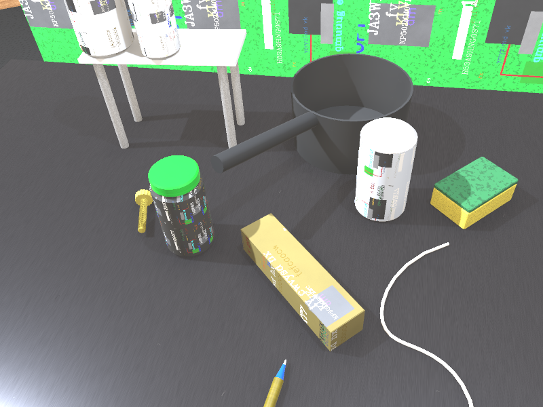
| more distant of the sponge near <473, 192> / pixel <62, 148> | pixel <62, 148> |
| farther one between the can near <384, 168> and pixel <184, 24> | pixel <184, 24> |
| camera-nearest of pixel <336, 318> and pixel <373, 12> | pixel <336, 318> |
